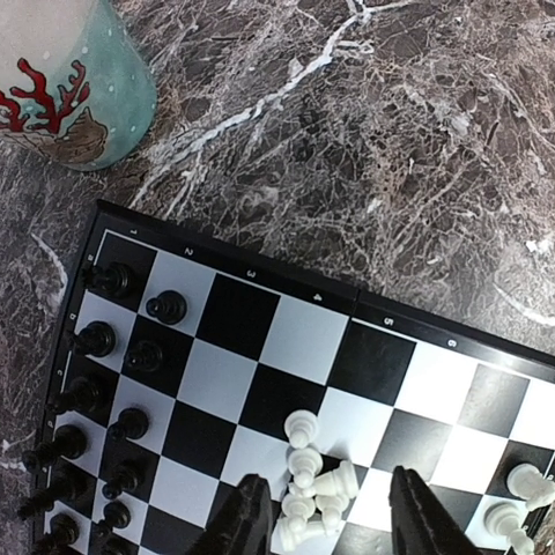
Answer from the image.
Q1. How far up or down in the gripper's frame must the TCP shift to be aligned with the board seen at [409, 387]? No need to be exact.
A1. The TCP, moving up or down in gripper coordinates to center on the board seen at [409, 387], needs to go 3 centimetres down.

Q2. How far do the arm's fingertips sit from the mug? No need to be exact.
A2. I'd put it at 17 centimetres.

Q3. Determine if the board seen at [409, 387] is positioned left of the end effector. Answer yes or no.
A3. No.

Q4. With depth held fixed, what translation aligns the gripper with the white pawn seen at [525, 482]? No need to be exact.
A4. Move 10 centimetres to the right and 7 centimetres down to align with the white pawn seen at [525, 482].

